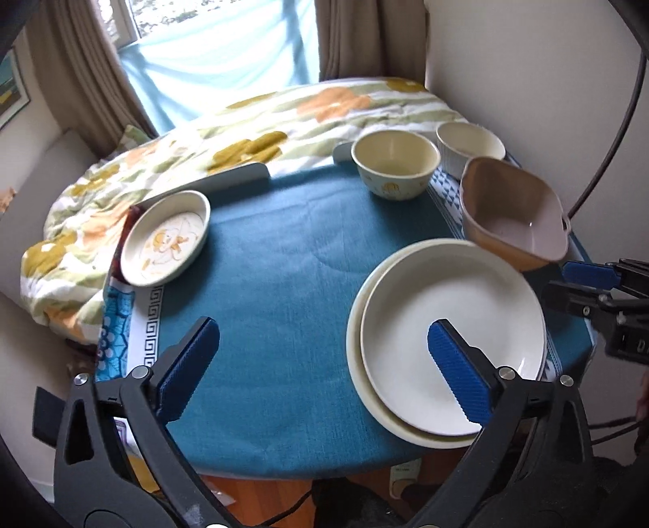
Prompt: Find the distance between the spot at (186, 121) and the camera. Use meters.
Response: 1.247 m

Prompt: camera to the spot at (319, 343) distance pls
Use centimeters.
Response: 23.0 cm

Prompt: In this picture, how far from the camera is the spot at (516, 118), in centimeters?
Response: 59.2 cm

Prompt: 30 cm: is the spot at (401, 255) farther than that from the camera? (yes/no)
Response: no

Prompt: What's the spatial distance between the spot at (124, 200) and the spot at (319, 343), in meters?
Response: 0.969 m

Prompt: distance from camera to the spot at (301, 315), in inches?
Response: 9.8 in

